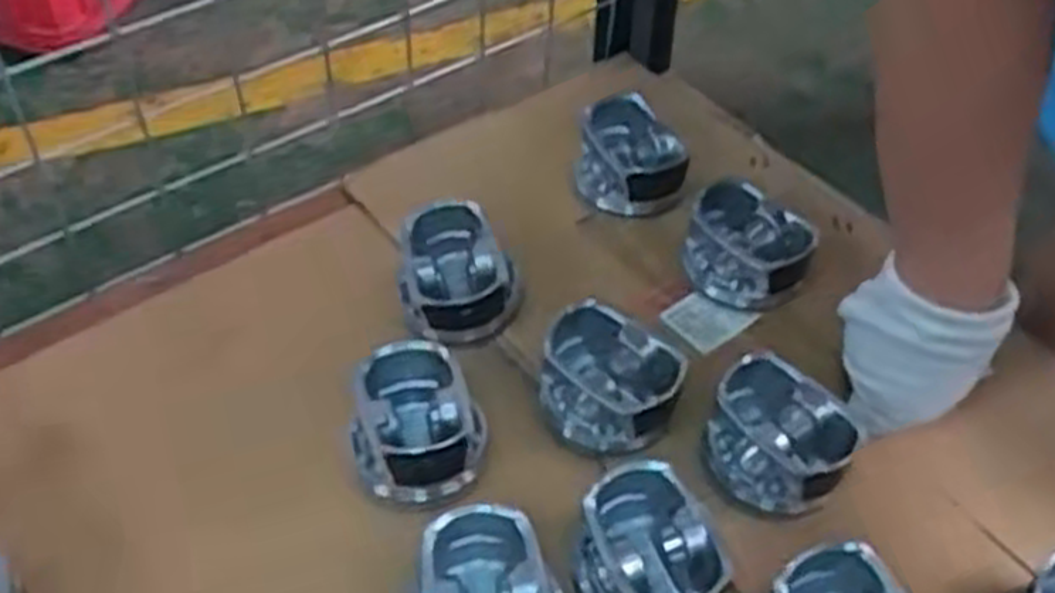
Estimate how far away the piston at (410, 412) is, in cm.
58.5
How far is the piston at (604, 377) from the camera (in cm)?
61.3
